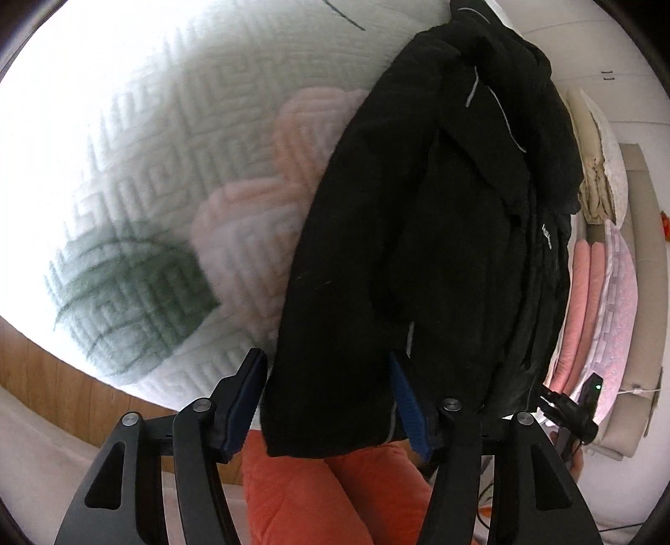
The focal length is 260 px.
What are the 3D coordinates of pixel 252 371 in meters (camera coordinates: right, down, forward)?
(-0.032, 0.038, 0.092)

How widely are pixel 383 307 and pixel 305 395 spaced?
0.180ft

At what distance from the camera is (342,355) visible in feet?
0.37

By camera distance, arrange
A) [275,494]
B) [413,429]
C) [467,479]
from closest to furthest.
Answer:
[467,479] → [413,429] → [275,494]

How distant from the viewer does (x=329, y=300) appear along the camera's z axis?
0.358ft

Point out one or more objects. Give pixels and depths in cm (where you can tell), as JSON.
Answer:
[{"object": "black jacket", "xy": [419, 209], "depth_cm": 13.1}, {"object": "white quilted bed cover", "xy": [167, 146]}]

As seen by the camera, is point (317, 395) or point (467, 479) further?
point (317, 395)

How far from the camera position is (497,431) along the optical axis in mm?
58

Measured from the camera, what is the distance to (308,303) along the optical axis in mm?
107

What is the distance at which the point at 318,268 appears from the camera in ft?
0.35

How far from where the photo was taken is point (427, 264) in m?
0.13

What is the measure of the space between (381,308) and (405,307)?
1.5 centimetres

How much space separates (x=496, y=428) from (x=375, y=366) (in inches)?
2.64

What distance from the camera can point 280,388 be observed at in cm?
10.6

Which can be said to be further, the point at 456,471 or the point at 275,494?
the point at 275,494

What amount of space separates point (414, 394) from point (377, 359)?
0.04 metres

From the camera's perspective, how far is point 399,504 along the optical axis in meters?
0.24

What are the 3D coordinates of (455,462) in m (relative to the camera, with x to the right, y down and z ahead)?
(0.031, 0.047, 0.047)
